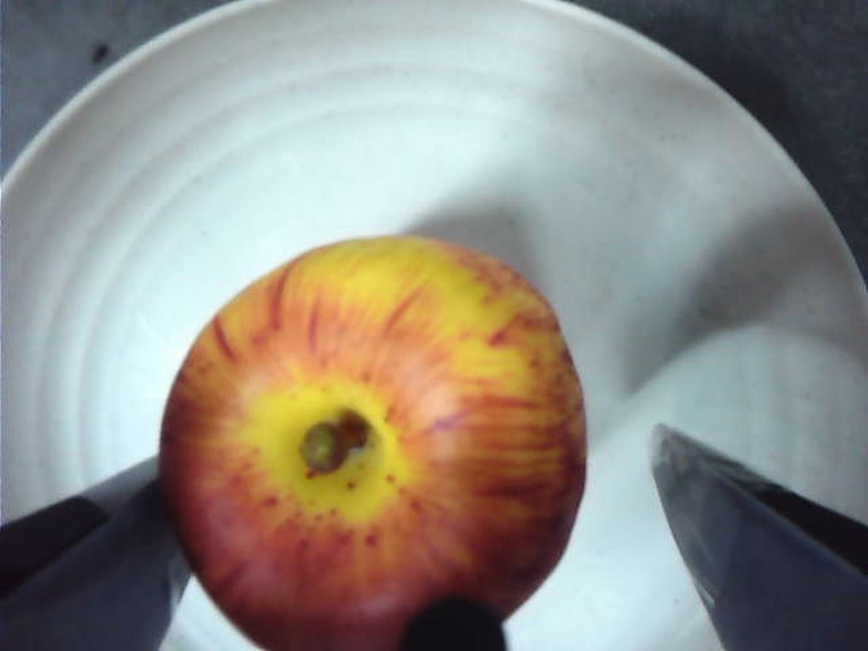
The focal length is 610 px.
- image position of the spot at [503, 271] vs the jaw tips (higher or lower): higher
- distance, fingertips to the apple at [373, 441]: 4.8 centimeters
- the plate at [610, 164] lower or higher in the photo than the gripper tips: higher
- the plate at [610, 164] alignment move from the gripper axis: right 3.8 centimeters, then up 5.6 centimeters
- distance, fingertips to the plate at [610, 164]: 7.2 centimeters
